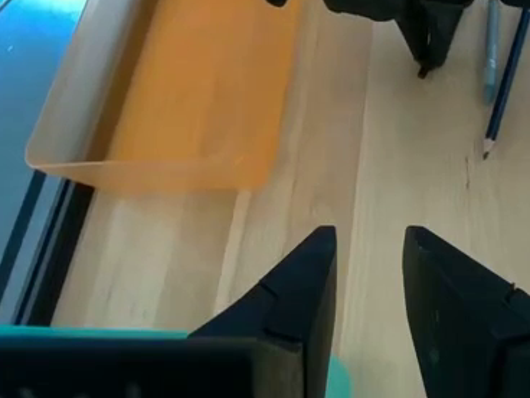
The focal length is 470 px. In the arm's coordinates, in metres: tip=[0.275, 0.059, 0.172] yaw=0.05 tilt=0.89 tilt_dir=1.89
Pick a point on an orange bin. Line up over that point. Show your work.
Orange bin: pixel (160, 120)
Going straight down, the gripper lands at: (453, 353)
Error right in the picture ≈ -0.230 m
Error up in the picture ≈ 0.205 m
Picture right, in the arm's axes = (cos(yaw), sin(yaw)) = (cos(0.05), sin(0.05)) = (0.999, 0.050)
Picture up, in the arm's axes = (-sin(yaw), cos(yaw)) = (-0.050, 0.999)
Move = error right · picture right + error up · picture up = -0.230 · (0.999, 0.050) + 0.205 · (-0.050, 0.999) = (-0.240, 0.193) m
New position = tip + move = (0.275, 0.059) + (-0.240, 0.193) = (0.035, 0.252) m
Distance to move = √((-0.240)² + 0.193²) = 0.308 m
Lined up before moving (within 0.02 m)? 0.308 ≥ 0.02, so no
